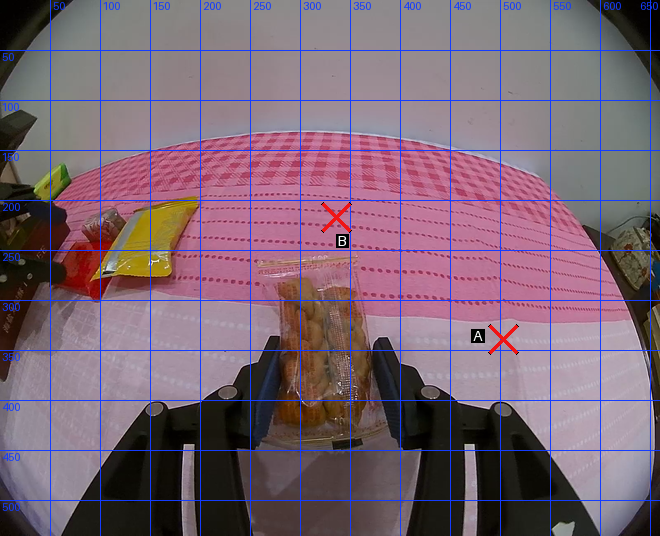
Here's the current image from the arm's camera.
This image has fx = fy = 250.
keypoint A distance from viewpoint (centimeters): 12.7
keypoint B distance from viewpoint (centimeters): 19.3
